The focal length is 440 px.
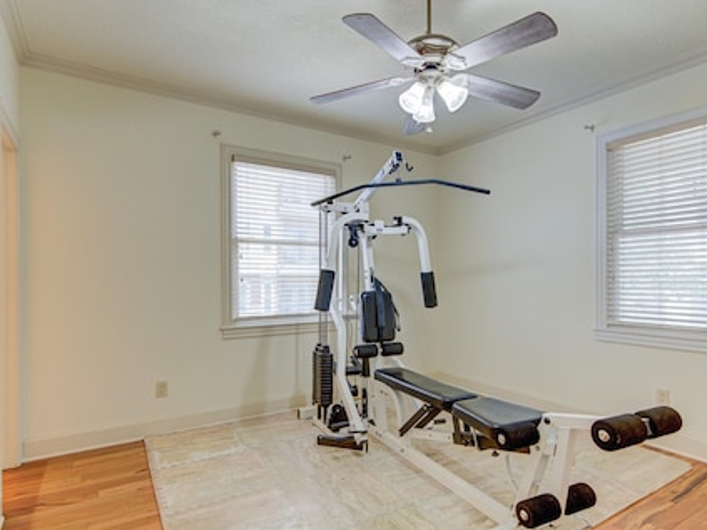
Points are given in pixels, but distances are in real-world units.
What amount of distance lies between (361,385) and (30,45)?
10.0 feet

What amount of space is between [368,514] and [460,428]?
2.24 ft

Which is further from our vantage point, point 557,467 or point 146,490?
point 146,490

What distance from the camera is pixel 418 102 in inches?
87.5

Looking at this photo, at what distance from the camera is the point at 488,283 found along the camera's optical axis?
426cm

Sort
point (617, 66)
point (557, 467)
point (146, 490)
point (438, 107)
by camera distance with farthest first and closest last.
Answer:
point (438, 107)
point (617, 66)
point (146, 490)
point (557, 467)

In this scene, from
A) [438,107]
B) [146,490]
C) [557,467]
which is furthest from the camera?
[438,107]

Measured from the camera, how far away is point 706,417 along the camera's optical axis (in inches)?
109

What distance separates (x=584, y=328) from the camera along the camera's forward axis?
11.4 ft

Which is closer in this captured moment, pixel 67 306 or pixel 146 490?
pixel 146 490

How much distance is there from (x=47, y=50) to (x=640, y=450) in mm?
4669

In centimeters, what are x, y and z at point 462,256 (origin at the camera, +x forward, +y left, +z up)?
(455, -112, 8)

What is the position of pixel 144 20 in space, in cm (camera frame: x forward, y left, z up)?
(250, 116, 135)

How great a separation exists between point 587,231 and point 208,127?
10.2 ft

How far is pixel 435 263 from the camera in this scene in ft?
16.0

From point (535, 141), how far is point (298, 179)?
6.93 feet

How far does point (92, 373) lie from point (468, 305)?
3302mm

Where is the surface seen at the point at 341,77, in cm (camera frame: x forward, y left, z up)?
(316, 8, 132)

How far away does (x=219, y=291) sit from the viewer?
140 inches

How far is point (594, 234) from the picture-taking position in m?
3.41

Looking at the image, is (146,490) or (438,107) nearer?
(146,490)

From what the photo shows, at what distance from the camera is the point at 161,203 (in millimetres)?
3328

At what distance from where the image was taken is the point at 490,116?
3.86 m
